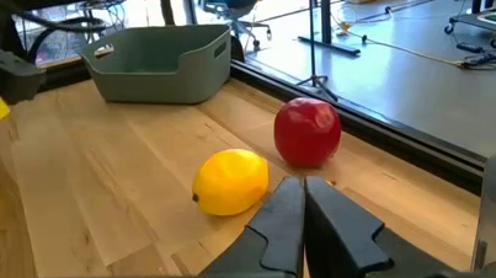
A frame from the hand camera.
[request] Which edge should a side-to-side scan start from, right or left, if the yellow fruit near x=232, y=178 is meant to come ahead of the red fruit near x=308, y=131?
[reply] left
[request] If you scanned the image starting at its left edge, which would you reach last, the yellow fruit near x=232, y=178 or the red fruit near x=308, y=131?
[reply] the red fruit
